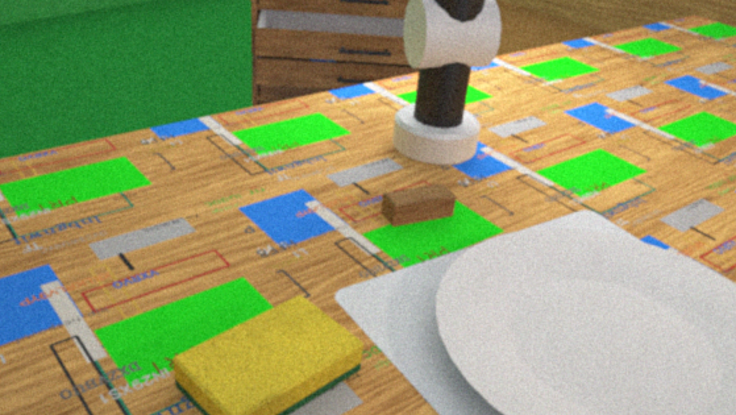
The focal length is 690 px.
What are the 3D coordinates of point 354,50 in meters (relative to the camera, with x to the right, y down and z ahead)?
(-0.034, -0.412, 1.850)

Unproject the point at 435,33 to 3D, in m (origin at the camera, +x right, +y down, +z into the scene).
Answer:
(0.062, -0.160, 0.648)

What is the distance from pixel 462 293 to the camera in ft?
1.676

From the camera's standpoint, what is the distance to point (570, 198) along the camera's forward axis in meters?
0.680

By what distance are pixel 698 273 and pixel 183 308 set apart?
15.89 inches

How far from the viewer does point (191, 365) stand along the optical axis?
41.2cm

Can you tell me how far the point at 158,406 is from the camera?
0.415 meters

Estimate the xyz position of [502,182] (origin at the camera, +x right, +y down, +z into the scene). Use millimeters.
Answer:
(135, -25, 696)

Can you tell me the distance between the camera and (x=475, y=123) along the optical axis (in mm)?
729

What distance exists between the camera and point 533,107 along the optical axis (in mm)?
875

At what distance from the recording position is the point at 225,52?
8.934 ft

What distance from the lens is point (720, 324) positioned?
0.511 m

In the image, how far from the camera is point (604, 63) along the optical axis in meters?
1.047

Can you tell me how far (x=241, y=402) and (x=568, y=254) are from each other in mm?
308

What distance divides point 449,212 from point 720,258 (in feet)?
0.795
